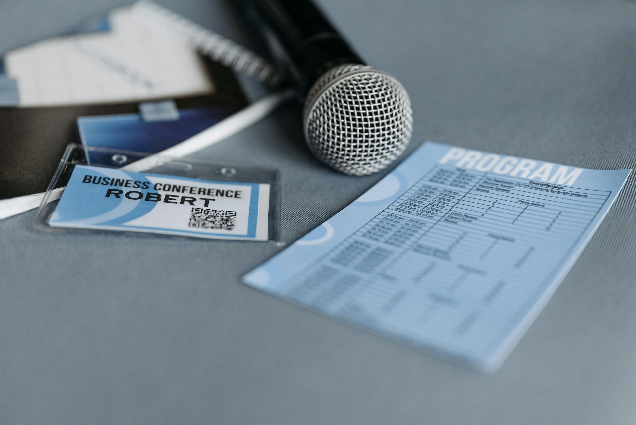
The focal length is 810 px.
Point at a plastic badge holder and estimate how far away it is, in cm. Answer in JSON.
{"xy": [165, 212], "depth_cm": 35.6}
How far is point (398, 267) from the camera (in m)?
0.327
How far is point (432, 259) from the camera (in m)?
0.329
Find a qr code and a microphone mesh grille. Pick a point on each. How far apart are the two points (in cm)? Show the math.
Qr code: at (212, 219), depth ≈ 35.6 cm
Microphone mesh grille: at (358, 119), depth ≈ 36.7 cm
Gap across the image ≈ 7.9 cm
Depth gap = 36.7 − 35.6 = 1.1 cm
Total distance = √(gap across the image² + depth gap²) = √(7.9² + 1.1²) = 8.0 cm
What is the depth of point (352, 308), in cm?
31.0
